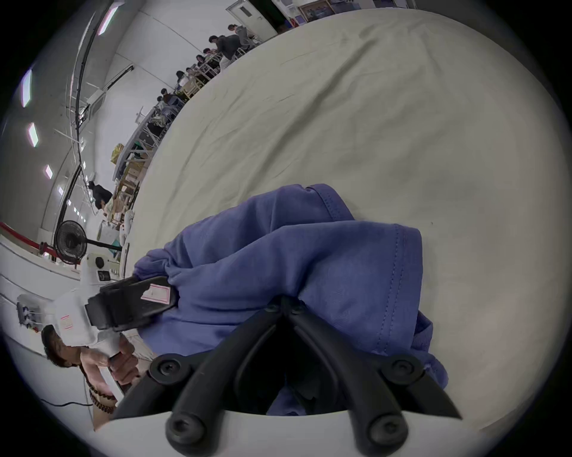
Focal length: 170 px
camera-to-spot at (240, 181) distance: 18.7 centimetres.
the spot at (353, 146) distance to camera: 12.5 centimetres.
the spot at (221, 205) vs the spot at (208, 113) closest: The spot at (221, 205).
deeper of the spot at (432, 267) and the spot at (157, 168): The spot at (157, 168).
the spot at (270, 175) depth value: 16.4 centimetres.
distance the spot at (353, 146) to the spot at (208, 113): 48.2 centimetres.
